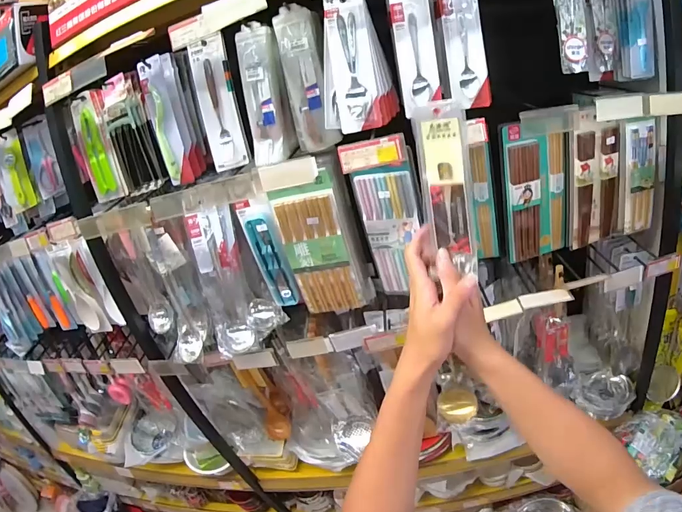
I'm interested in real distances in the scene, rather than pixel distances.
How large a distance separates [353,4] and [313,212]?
1.156ft

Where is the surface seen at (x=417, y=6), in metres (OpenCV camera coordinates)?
(0.094, -0.369, 0.519)

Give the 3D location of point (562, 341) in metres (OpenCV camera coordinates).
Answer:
(0.549, 0.235, 0.915)

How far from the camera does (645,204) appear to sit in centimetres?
67.3

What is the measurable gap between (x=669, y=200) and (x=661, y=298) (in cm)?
25.9

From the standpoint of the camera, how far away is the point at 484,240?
32.72 inches

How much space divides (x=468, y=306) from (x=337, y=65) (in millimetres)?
391

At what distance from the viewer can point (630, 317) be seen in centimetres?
82.8

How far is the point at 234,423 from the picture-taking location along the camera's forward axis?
1.107 metres

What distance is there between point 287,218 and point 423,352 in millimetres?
394

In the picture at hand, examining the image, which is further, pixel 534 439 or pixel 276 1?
pixel 276 1

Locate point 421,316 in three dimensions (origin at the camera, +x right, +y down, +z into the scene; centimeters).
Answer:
(8.4, 6.5, 42.7)

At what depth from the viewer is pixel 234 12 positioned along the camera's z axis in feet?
1.662

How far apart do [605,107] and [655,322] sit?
22.66 inches

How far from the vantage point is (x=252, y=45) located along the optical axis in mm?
587

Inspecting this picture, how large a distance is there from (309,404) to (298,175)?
2.069 ft

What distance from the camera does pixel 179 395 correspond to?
3.111 ft

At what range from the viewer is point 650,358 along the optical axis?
2.622 ft

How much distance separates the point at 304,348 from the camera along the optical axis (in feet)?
2.716
